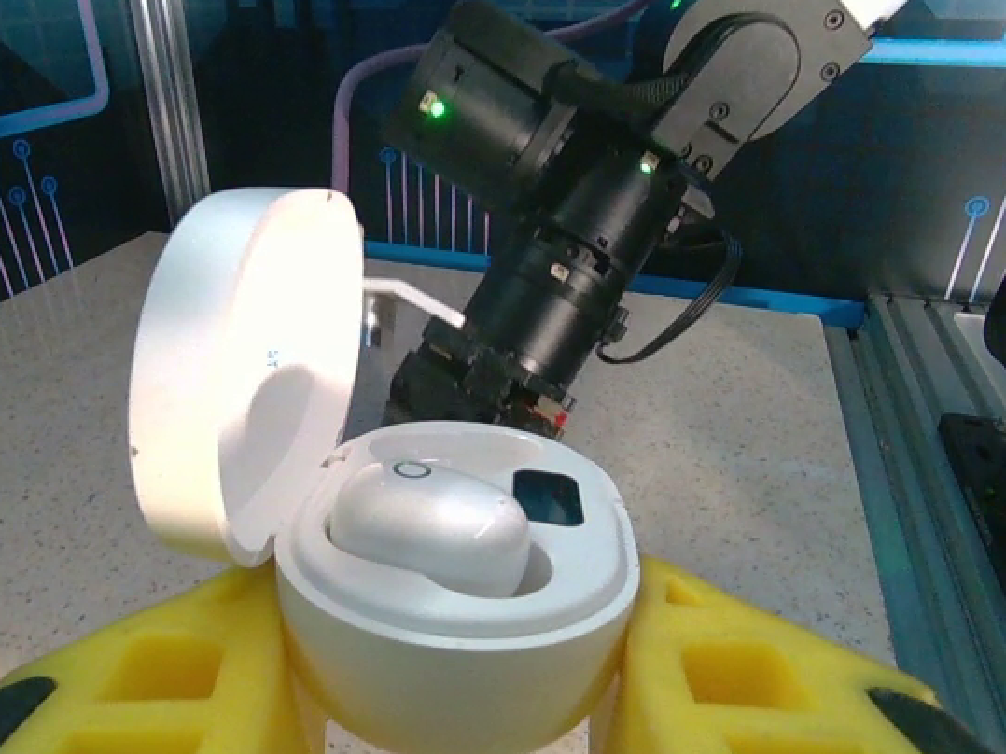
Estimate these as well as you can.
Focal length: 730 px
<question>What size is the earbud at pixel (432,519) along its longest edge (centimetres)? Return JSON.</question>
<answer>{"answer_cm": 2.1}</answer>
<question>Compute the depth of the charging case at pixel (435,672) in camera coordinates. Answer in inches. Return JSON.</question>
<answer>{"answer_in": 2.5}</answer>
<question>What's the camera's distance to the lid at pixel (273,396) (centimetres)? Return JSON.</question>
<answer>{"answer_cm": 9.9}</answer>
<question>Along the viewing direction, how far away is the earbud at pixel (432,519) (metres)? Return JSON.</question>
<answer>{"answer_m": 0.073}</answer>
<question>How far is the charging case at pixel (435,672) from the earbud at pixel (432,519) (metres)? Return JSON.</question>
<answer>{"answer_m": 0.014}</answer>
